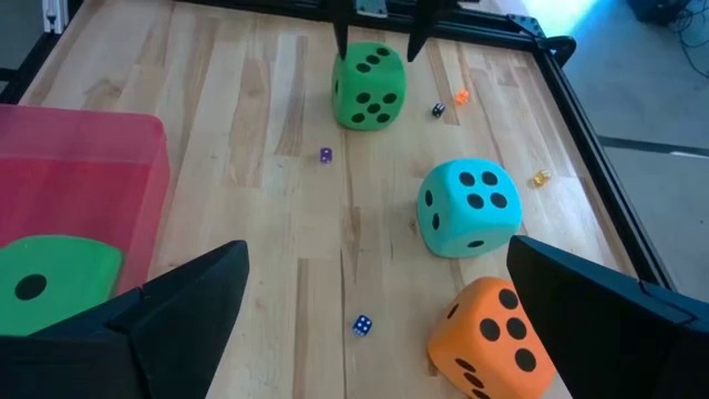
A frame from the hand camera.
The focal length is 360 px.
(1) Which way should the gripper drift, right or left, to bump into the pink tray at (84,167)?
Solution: left
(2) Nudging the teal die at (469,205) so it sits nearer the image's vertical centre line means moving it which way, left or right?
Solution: left
